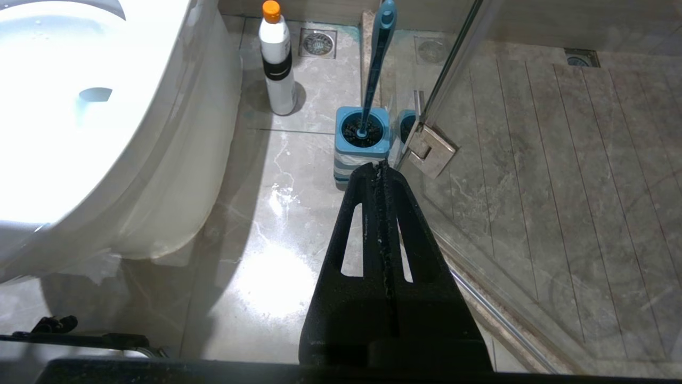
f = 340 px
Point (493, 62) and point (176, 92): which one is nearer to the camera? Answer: point (493, 62)
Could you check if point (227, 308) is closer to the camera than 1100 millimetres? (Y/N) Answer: Y
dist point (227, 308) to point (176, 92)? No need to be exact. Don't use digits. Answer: four hundred twenty-nine millimetres
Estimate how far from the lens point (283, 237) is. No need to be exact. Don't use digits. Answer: seven hundred twenty-three millimetres
